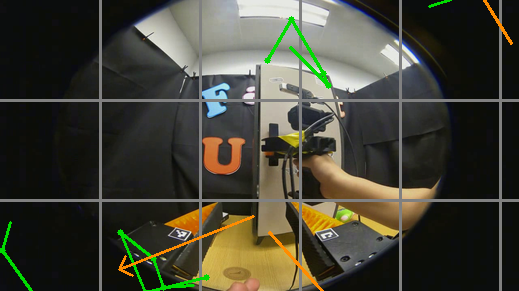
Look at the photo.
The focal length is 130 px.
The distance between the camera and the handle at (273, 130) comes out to 448 mm.
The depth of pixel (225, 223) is 655 mm.
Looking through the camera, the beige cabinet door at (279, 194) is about 435 mm away.
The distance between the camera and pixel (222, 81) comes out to 1028 mm.
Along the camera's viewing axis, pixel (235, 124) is 958 mm out.
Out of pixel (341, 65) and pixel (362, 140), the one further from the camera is pixel (341, 65).
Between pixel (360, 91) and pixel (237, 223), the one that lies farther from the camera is pixel (360, 91).
